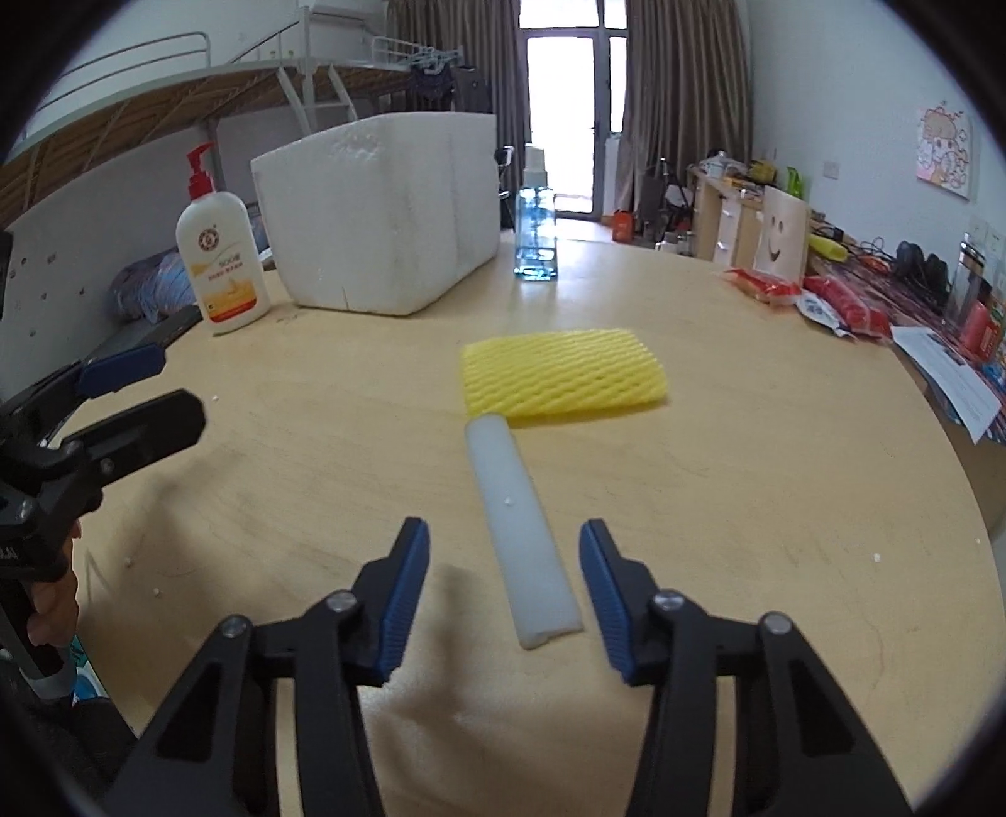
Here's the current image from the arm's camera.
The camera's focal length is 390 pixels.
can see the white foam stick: 1
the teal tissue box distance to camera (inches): Not in view
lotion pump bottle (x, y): column 219, row 263
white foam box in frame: 1
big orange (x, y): No big orange in this image
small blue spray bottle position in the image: column 537, row 233
